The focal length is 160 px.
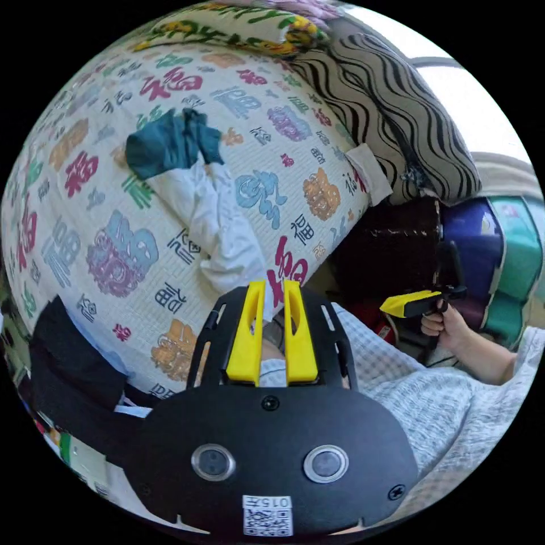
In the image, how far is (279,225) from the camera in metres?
0.43

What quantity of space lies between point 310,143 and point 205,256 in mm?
548

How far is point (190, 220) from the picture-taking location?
31.3 centimetres

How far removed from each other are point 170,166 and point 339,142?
2.376 feet

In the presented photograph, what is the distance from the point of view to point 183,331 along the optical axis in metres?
0.34

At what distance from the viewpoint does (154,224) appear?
27.5 centimetres

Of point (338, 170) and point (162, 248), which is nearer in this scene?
point (162, 248)

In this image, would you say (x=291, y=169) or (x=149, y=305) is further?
(x=291, y=169)

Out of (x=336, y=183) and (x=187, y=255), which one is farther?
(x=336, y=183)

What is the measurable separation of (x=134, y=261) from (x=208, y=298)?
191 mm

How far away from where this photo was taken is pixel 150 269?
0.933 feet

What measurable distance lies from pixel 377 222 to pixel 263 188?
2.026 ft

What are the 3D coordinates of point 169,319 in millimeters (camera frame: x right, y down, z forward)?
(-246, 99, 320)

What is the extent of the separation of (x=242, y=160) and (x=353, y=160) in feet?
1.87

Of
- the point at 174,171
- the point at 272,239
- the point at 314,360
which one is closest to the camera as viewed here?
the point at 314,360

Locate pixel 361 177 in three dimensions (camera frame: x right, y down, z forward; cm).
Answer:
(44.0, -50.1, 63.9)

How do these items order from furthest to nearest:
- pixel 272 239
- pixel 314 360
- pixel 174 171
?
pixel 272 239
pixel 174 171
pixel 314 360

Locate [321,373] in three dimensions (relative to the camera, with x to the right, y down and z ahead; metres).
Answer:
(0.020, 0.042, 0.060)

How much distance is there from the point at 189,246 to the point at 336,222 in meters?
0.51

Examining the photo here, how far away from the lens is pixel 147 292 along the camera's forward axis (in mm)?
285

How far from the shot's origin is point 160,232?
0.937ft

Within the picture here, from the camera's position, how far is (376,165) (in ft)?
1.97

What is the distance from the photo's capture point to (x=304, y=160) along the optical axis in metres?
0.46
